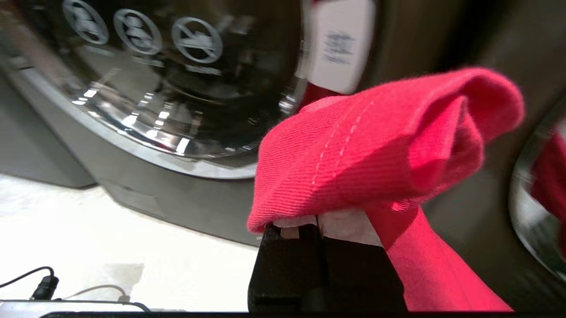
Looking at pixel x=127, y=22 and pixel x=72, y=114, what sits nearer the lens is pixel x=127, y=22.
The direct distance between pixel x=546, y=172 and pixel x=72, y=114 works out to 26.6 inches.
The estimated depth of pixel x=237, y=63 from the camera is 13.9 inches.
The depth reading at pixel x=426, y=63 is 12.3 inches.
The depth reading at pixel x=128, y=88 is 17.0 inches.
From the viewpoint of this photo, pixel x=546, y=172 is 12.1 inches away.
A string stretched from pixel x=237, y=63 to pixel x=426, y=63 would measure 8.5 inches.
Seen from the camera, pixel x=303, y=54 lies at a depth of 12.3 inches.
